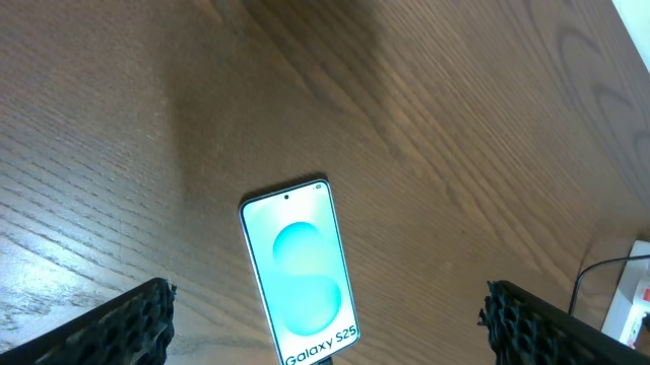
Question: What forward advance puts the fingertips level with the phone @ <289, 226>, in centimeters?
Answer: 13.3 centimeters.

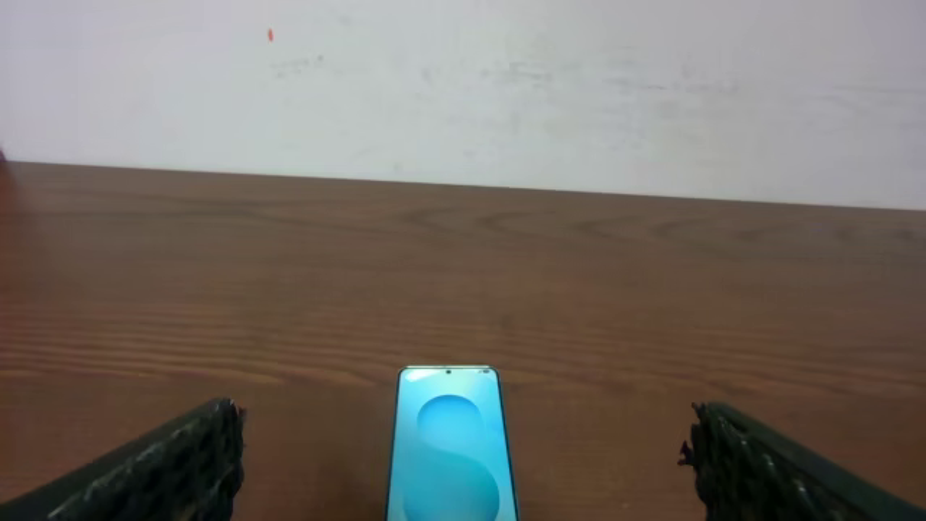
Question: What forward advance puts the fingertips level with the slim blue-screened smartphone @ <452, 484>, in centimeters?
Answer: 10.5 centimeters.

